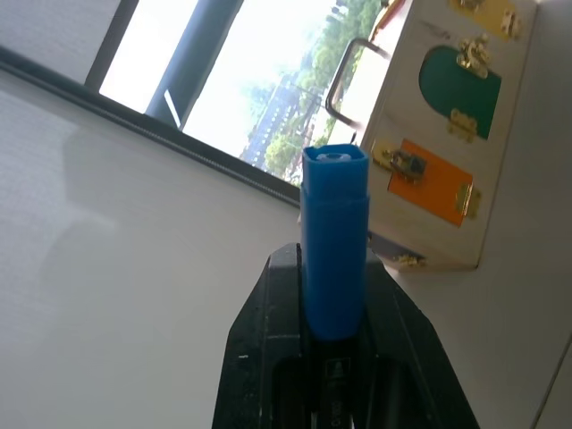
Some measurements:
Say the depth of the surface at (458, 66). A rough figure will do. 314 mm
what is distance of the surface at (517, 60) to the camera
A rough figure will do. 334 mm
How far back from the lens is the surface at (151, 249)? A rough figure will do. 549 mm
I need to know: is the surface at (70, 158) nearer the camera than the surface at (333, 279) is? no
Compute the depth of the surface at (438, 191) in camera coordinates. A rough figure will do. 299 mm
